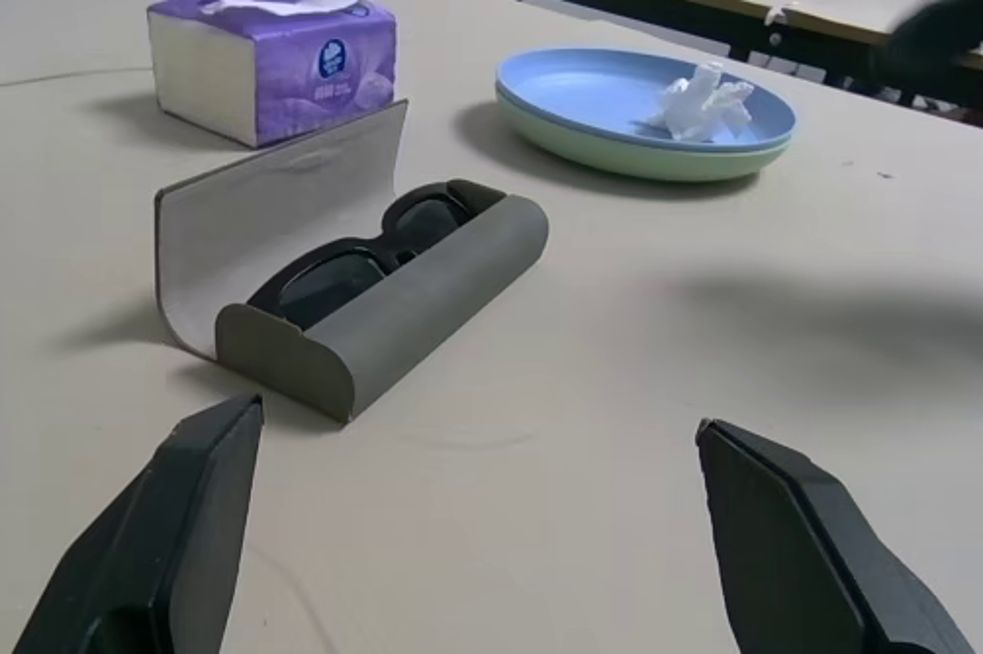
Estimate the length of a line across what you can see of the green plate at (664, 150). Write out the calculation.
Actual size: about 14.9 cm
Edge pixels: (512, 126), (762, 167)
Size in the image = sqrt((762 - 512)^2 + (167 - 126)^2) = 253 px
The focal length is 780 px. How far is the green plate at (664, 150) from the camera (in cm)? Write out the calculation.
Depth = focal length * actual size / size in the image = 780 * 14.9 / 253 = 45.9 cm
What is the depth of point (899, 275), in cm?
38.7
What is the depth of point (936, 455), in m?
0.270
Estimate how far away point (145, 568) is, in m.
0.083
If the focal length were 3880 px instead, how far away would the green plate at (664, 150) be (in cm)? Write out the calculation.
Depth = focal length * actual size / size in the image = 3880 * 14.9 / 253 = 228.5 cm
